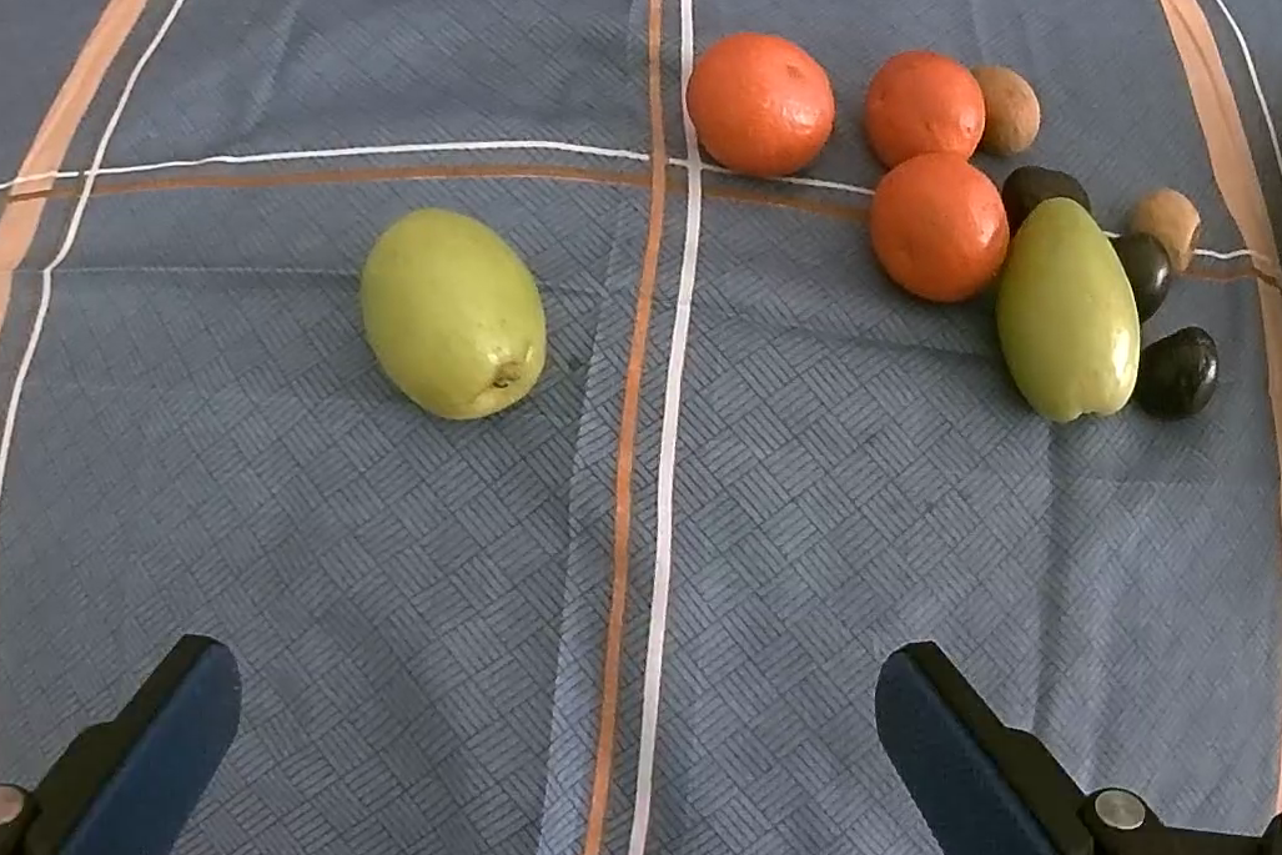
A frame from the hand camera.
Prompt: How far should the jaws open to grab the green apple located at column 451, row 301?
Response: 0.037 metres

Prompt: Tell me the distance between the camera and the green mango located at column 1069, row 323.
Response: 0.139 metres

